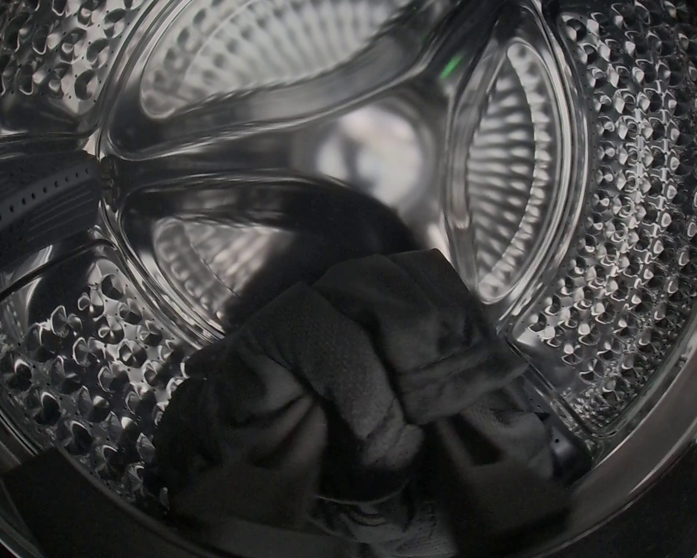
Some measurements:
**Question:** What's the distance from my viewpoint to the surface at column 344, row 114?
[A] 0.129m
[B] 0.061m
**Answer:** A

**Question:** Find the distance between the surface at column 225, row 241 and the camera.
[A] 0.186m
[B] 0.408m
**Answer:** A

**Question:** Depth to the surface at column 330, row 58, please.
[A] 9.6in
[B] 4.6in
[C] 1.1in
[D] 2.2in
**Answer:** B

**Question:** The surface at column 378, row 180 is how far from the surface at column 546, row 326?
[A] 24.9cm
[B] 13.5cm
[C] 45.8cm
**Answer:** A

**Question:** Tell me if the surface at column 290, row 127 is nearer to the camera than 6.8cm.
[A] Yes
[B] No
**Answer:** B

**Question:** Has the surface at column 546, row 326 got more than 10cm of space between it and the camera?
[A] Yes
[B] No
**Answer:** A

